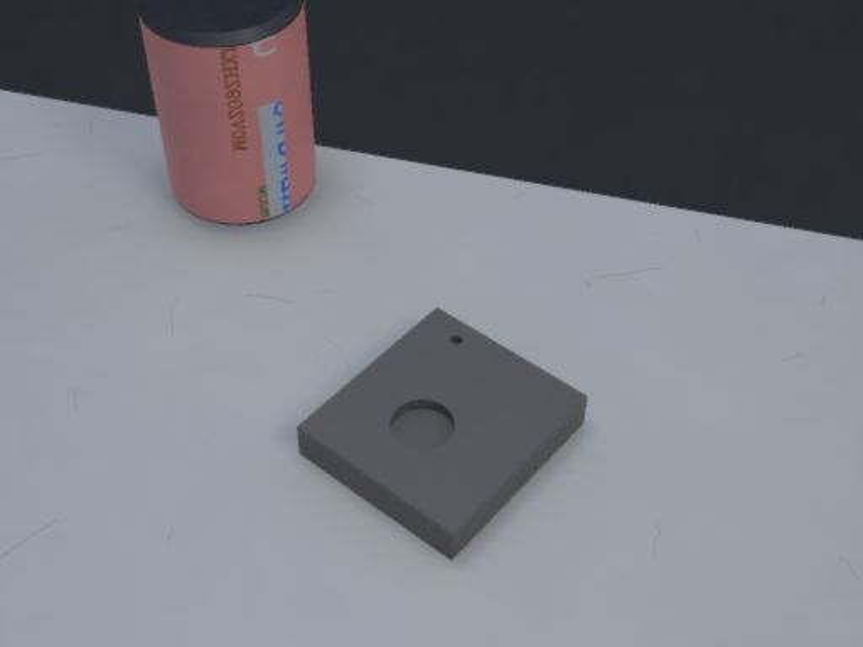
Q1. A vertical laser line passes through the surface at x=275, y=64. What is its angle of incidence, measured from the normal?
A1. 90 degrees

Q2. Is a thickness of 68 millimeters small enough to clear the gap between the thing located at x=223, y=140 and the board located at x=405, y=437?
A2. yes

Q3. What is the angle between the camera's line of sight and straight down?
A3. 44 degrees

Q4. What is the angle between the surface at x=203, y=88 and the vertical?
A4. 0 degrees

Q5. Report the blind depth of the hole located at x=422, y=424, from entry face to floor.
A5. 6 millimeters

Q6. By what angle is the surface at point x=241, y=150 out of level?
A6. 90 degrees

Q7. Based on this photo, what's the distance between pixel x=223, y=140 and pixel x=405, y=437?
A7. 169 millimeters

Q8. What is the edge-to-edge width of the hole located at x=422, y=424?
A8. 26 millimeters

